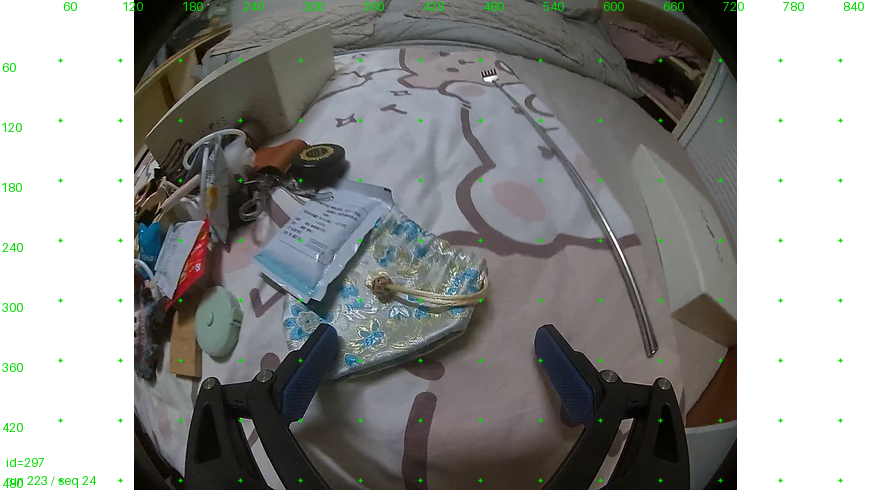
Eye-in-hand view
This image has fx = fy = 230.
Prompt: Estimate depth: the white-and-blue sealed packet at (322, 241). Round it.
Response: About 0.14m

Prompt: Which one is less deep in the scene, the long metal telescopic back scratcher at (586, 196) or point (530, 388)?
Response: Point (530, 388)

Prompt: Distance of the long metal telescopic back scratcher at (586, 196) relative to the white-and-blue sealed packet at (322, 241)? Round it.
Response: About 0.22m

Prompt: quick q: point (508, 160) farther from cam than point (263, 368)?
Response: Yes

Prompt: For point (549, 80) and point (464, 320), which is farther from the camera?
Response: Point (549, 80)

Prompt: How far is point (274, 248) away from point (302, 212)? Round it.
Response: About 0.04m

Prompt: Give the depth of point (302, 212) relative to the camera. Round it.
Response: About 0.15m

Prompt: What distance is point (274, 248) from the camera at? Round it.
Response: About 0.13m

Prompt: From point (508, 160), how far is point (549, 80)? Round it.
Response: About 0.49m

